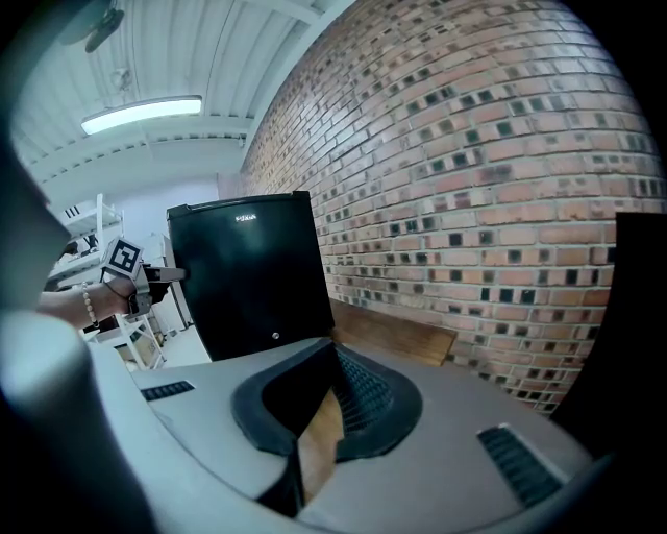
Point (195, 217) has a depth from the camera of 32 centimeters.
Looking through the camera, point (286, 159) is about 107 centimeters away.
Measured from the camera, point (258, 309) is 41 centimeters away.
